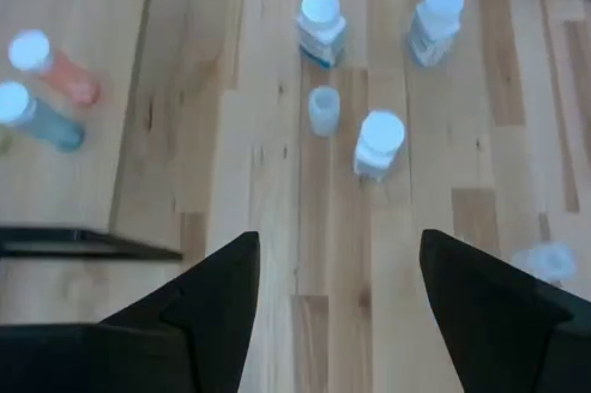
Suppose the orange-bodied bottle at (32, 56) is pushed on its left side, camera view. Does it slide toward the small white-capped bottle at (435, 26)?
Yes
Would the claim 'the orange-bodied bottle at (32, 56) sits to the left of the small white-capped bottle at (435, 26) from the camera's view' be accurate?
Yes
